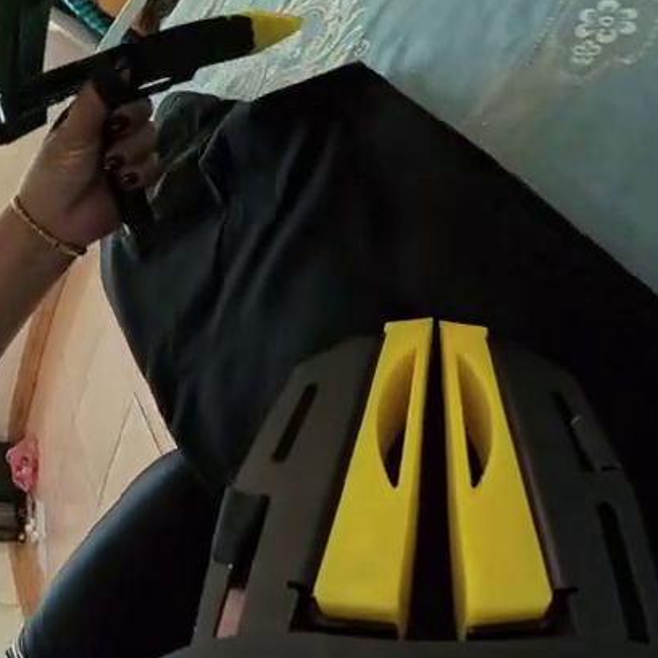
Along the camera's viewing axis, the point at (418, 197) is 0.304 meters out.
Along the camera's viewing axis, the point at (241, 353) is 0.399 meters out.
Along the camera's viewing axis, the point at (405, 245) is 0.303 meters out.
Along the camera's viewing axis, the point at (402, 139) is 0.326 meters out.
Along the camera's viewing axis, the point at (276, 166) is 0.418 meters out.
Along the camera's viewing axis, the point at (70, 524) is 2.751 meters out.
